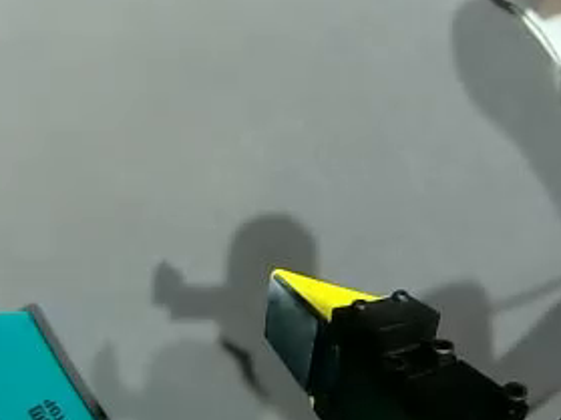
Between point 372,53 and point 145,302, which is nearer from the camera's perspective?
point 145,302

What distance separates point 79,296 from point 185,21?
283mm

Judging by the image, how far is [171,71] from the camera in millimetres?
375

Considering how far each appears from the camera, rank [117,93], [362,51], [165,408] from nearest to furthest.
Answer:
[165,408] → [117,93] → [362,51]

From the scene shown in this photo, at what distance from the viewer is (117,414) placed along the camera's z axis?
324 millimetres

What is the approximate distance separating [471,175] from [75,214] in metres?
0.376

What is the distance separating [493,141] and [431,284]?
15.5 cm

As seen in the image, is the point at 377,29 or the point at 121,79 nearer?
the point at 121,79

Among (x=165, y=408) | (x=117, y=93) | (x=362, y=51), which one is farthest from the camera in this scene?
(x=362, y=51)

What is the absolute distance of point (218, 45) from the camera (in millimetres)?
384

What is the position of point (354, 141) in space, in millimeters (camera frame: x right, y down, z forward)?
(69, -59, 384)

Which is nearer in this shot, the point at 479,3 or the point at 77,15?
the point at 77,15

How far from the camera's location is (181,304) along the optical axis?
0.346 m

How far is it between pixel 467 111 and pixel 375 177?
0.129m

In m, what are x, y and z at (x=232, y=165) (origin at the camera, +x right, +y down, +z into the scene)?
(-0.042, -0.039, 0.369)

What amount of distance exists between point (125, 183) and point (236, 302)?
142 mm

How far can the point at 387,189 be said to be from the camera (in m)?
0.381

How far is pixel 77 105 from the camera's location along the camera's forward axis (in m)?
0.359

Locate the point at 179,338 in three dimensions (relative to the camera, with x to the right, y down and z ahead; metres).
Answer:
(-0.077, 0.110, 0.342)

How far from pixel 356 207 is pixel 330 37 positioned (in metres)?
0.167

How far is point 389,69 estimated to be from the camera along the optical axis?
40.0cm

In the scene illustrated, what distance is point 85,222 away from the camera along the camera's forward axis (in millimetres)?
345

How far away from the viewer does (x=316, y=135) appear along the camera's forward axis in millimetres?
381
